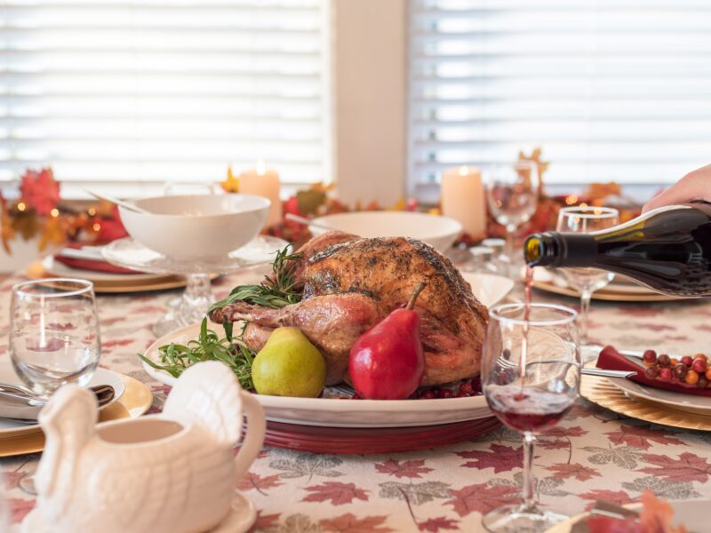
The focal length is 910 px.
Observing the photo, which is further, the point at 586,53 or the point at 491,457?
the point at 586,53

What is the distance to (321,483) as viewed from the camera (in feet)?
3.01

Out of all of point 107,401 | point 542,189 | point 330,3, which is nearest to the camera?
point 107,401

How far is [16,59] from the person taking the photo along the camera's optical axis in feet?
10.1

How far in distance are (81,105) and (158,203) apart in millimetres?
1677

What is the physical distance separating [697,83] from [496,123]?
2.30 ft

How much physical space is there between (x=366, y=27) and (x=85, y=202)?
114cm

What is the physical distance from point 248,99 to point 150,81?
343 mm

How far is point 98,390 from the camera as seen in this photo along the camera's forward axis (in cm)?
107

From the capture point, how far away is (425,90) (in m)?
3.11

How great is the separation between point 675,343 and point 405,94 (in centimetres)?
178

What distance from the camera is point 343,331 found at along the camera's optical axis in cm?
103

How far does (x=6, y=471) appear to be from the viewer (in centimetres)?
94

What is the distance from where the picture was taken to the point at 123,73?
3117mm

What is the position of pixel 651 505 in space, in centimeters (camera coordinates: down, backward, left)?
(18, -67, -22)

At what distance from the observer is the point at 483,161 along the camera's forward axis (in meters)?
3.17

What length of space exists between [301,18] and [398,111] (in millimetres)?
469

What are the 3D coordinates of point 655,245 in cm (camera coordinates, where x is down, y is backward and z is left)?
(-3, -117, -39)

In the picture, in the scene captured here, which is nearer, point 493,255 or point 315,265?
point 315,265

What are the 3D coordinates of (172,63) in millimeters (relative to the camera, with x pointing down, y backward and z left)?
(-695, -3121, 625)

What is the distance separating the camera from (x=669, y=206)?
121 cm

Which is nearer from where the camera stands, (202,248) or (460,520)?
(460,520)

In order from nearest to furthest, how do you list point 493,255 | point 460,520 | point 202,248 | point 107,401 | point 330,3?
point 460,520
point 107,401
point 202,248
point 493,255
point 330,3
